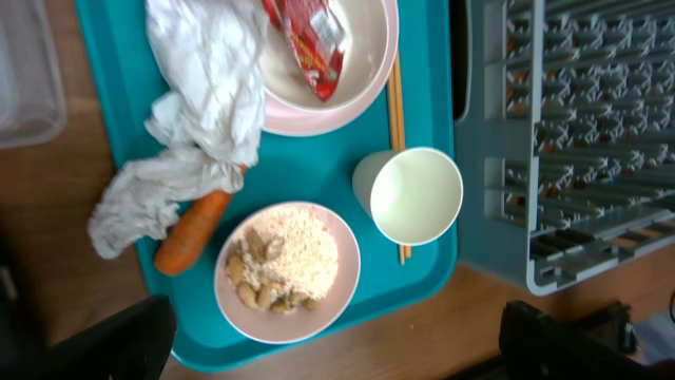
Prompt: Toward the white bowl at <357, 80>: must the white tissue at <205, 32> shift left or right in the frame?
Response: right

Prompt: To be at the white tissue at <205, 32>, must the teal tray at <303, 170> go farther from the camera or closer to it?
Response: closer

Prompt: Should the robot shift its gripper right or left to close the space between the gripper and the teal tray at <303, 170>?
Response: left

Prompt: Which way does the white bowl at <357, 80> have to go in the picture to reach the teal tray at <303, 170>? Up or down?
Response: down

